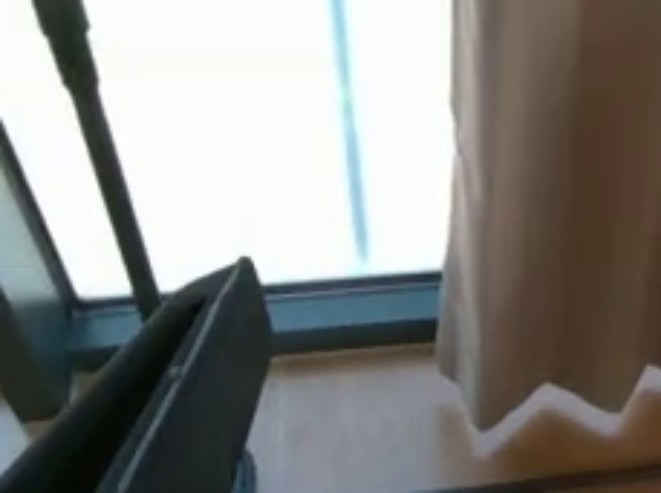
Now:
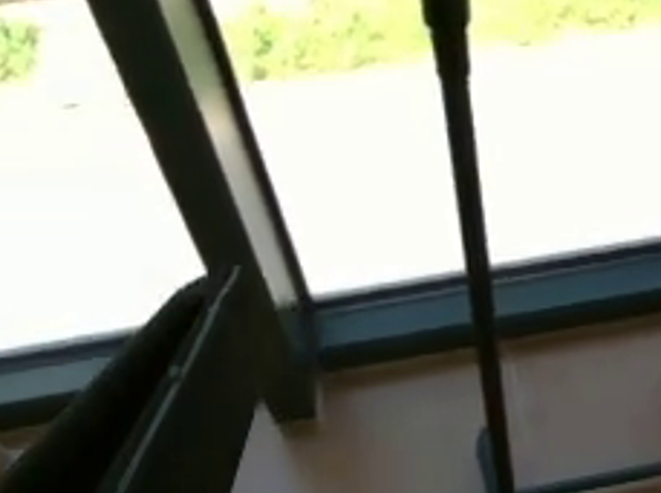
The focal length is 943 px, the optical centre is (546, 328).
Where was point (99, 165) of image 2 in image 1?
out of view
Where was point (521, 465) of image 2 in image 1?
[267, 486]
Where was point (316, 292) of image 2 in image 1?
[83, 292]
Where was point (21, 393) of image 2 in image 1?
out of view
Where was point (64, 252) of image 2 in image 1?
out of view
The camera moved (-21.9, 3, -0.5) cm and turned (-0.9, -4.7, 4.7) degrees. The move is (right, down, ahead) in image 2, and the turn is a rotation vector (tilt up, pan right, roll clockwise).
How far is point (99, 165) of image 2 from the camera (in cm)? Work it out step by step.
Match in image 1: out of view, so can't triangulate
Estimated depth ≈ 120.7 cm
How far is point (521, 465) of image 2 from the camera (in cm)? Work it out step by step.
Match in image 1: (267, 486)
Lens distortion: small
Without the rotation = (267, 486) rotated by (0.9, 4.7, -4.7) degrees = (363, 487)
Parallax in x = 363 - 521 = -158 px
Pixels from centre = 363 - 546 = -183 px
Depth = (focal length · move right - pixels from centre · move ahead) / parallax = (943 · (-21.9) - (-183) · (-0.5)) / (-158) = (-20651.7 - 91.5) / (-158) = -20743.2 / (-158) = 131.3 cm
